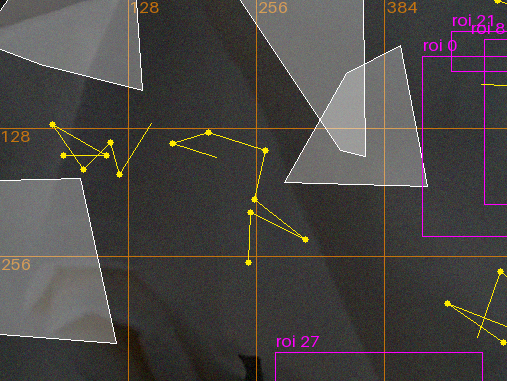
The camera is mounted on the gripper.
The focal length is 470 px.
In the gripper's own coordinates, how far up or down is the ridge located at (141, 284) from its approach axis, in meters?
up by 0.041 meters
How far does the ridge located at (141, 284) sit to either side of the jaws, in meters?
left by 0.012 meters
